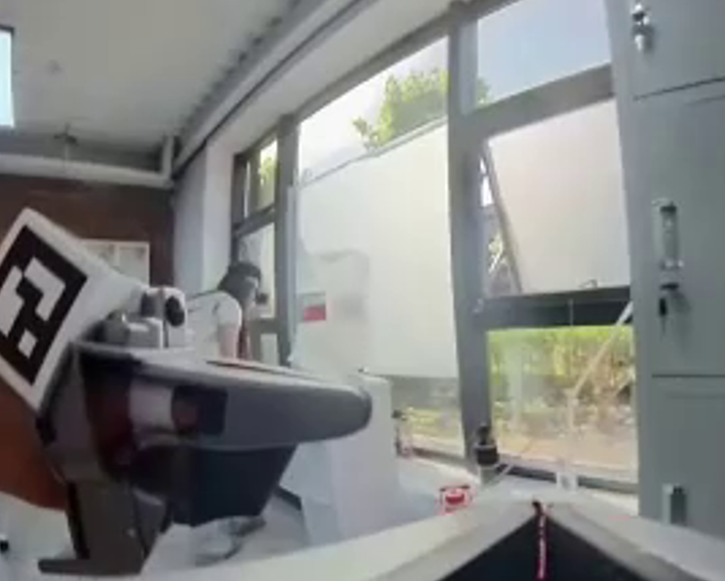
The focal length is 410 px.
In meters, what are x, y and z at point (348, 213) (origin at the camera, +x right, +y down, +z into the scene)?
(-0.087, -0.446, 2.478)

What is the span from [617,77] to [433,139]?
144.3 centimetres

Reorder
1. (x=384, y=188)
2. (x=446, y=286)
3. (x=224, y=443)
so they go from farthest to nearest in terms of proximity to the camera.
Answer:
(x=384, y=188) > (x=446, y=286) > (x=224, y=443)

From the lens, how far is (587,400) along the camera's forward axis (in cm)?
130.6

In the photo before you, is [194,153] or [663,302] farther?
[194,153]

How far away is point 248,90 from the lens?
2951 mm

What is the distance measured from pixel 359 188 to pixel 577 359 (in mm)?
1563

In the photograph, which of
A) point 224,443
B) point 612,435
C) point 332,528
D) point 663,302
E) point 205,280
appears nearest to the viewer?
point 224,443

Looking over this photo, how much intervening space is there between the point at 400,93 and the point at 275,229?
4.524 feet

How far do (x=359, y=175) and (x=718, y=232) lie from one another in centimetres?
213.9

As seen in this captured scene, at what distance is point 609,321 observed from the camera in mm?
1210

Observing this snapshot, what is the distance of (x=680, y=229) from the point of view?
0.453 meters

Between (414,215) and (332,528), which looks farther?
(414,215)

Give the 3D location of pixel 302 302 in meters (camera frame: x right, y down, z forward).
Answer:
(-0.211, 0.043, 1.543)

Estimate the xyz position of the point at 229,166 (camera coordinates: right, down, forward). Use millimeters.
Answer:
(-1208, -1063, 3810)

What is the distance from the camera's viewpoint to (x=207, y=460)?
8.06 inches

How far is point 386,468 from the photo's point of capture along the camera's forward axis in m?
1.470

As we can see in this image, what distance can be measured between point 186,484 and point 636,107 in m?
0.697

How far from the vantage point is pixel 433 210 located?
6.254ft

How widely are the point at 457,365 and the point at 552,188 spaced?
0.829m

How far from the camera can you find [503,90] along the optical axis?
1.602m

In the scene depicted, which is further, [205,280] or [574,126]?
[205,280]

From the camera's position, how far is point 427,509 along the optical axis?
1.456 m
